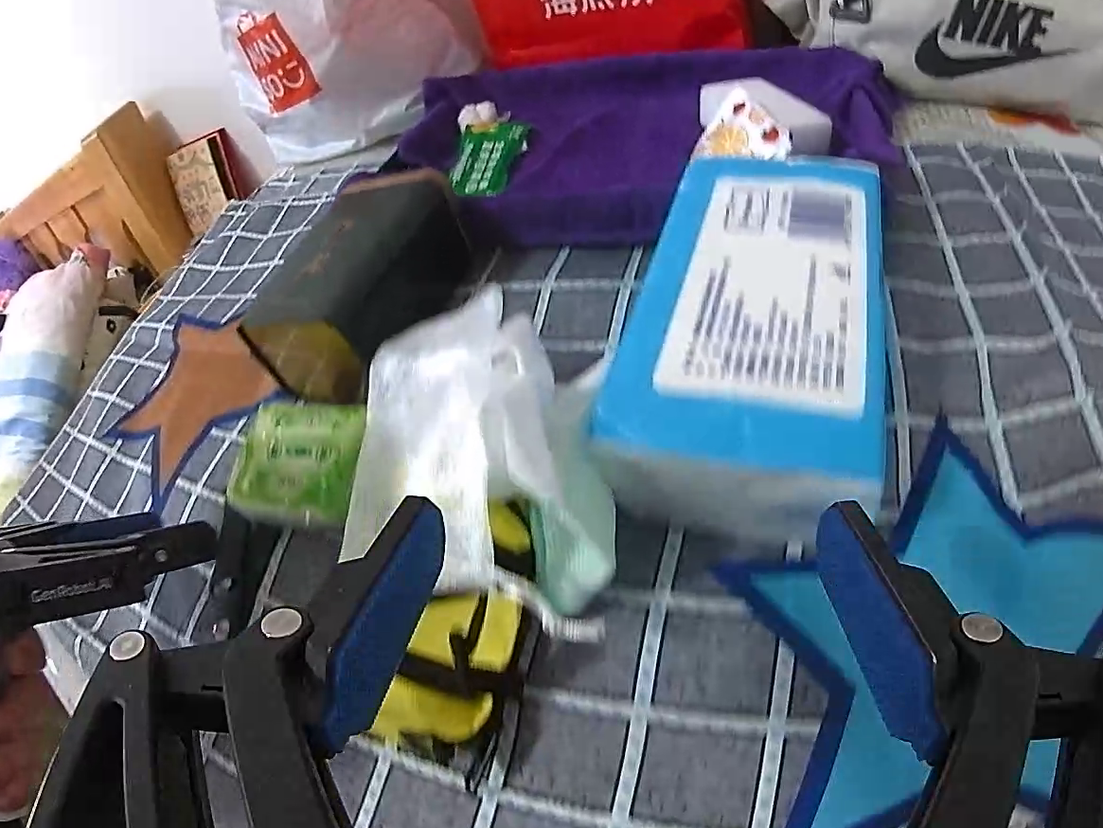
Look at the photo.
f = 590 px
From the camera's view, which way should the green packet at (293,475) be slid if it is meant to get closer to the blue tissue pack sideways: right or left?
right

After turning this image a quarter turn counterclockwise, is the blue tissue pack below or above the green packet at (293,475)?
above

